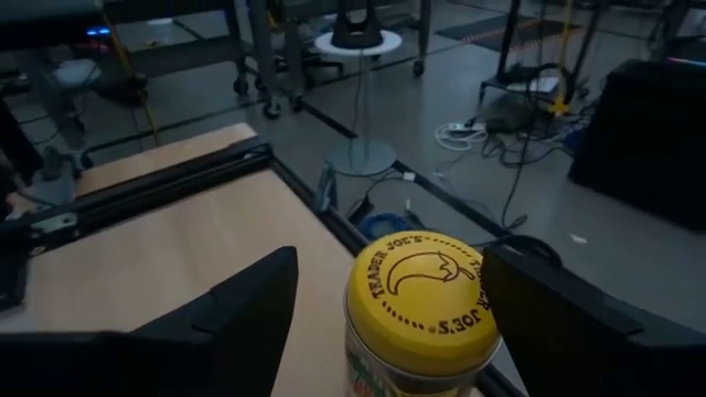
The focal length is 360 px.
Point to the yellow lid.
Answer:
(419, 289)

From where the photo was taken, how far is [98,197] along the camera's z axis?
53.0cm

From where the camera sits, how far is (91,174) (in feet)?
1.96

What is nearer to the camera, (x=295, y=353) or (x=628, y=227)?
(x=295, y=353)

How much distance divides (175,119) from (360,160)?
1.40 meters

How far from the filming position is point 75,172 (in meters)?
0.59

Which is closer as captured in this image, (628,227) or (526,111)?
(628,227)

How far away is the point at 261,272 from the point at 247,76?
310.4 centimetres

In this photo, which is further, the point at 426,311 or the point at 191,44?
the point at 191,44

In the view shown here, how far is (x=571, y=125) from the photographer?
2168 millimetres

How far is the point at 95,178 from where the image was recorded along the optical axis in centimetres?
58.9

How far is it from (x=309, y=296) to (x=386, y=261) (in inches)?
5.38

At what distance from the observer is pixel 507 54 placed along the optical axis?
9.069 feet

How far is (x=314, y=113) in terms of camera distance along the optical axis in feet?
8.22

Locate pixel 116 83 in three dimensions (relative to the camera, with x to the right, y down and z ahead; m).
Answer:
(-1.404, -0.678, 2.082)

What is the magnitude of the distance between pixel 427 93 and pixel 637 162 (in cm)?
149.8

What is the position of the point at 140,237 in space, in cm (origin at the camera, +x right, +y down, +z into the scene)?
(-17.0, 3.0, 28.2)

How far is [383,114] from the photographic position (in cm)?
249.3
